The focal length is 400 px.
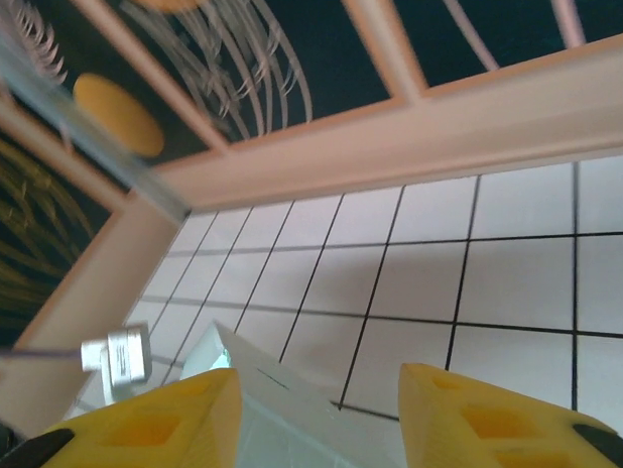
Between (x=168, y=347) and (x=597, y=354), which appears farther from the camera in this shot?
(x=168, y=347)

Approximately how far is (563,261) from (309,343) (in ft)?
0.911

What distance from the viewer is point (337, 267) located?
523mm

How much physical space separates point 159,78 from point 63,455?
0.635m

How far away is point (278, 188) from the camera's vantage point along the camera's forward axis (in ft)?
2.342

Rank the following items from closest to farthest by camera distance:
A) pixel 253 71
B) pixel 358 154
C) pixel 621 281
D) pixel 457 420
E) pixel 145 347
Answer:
pixel 457 420, pixel 145 347, pixel 621 281, pixel 253 71, pixel 358 154

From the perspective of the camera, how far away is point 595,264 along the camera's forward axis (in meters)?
0.352

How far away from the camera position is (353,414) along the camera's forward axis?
1.274ft

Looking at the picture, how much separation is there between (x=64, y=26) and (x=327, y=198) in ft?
1.519

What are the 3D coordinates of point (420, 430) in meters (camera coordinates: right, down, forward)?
(0.021, 0.037, 0.075)

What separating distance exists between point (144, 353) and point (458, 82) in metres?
0.410

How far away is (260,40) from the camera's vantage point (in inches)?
19.07

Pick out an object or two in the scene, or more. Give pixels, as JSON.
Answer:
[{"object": "box", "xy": [288, 401]}]

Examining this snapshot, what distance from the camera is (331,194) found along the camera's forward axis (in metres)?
0.628

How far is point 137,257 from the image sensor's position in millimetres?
837

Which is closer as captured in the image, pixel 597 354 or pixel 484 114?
pixel 597 354

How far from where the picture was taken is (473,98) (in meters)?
0.447

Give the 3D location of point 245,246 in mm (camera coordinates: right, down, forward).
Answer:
(-111, 21, 669)
